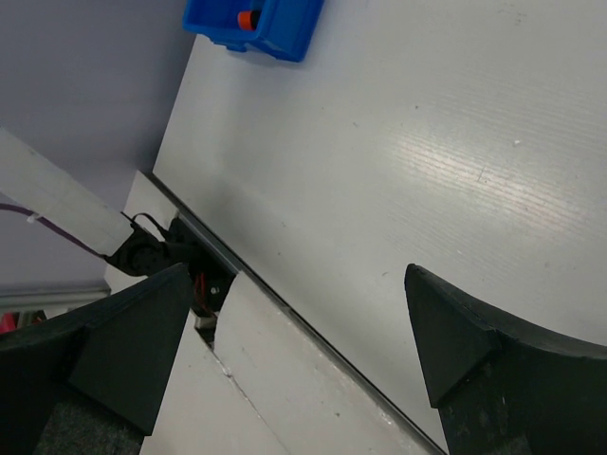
Of the two, point x=298, y=261 and point x=579, y=306, the one nearest the camera is point x=579, y=306.
Of the two, point x=52, y=233 and point x=132, y=347, the one nearest the camera is point x=132, y=347.
The distance from the camera to point x=462, y=232 comes out to 34.9 centimetres.
